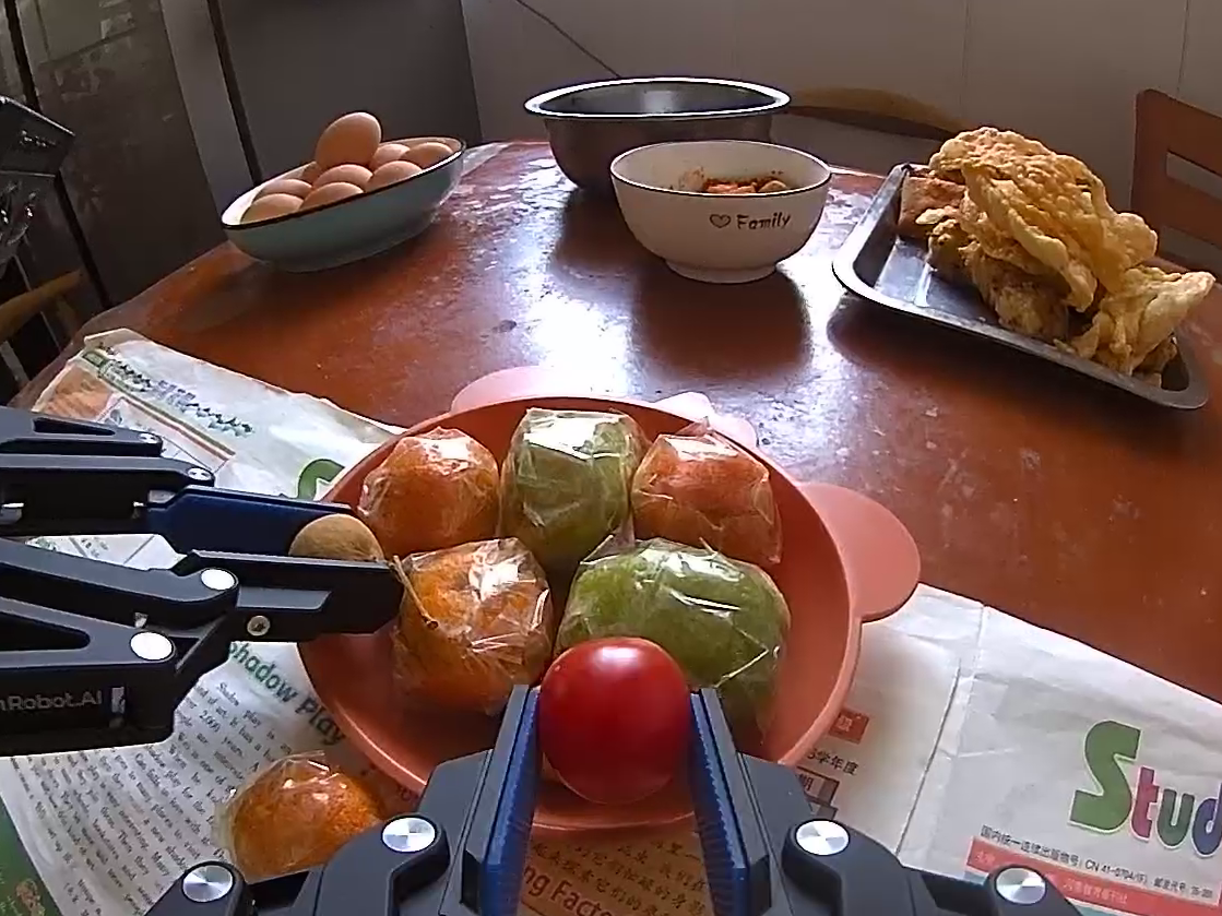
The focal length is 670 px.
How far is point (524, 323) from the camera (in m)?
0.312
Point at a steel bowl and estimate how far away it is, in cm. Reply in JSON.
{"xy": [593, 122], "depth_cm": 35.7}
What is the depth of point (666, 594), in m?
0.142
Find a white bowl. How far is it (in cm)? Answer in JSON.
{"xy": [708, 235], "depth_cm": 28.7}
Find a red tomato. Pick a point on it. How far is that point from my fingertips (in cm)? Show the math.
Where the fingertips would meet: at (618, 729), depth ≈ 12.9 cm
Red tomato: at (617, 713), depth ≈ 11.0 cm
Forward = object depth - fingertip depth = 11.0 - 12.9 = -1.9 cm
Right of the fingertips ≈ 0.0 cm
Down from the fingertips ≈ -0.8 cm
Straight-line distance = √(forward² + right² + down²) = √((-1.9)² + 0.0² + (-0.8)²) = 2.1 cm
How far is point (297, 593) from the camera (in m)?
0.136
